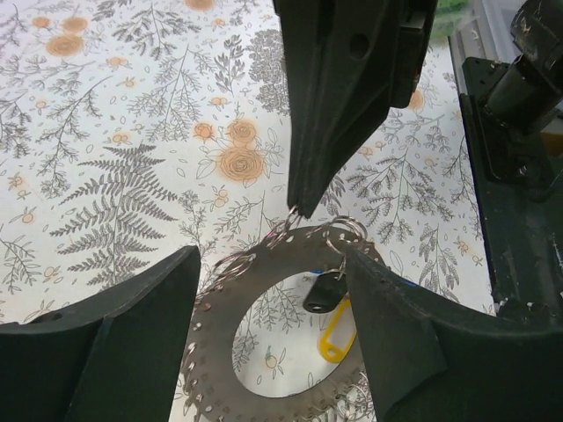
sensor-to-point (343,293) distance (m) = 0.21
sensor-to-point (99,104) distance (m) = 0.36
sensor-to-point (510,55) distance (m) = 0.47
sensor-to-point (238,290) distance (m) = 0.18
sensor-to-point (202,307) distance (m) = 0.17
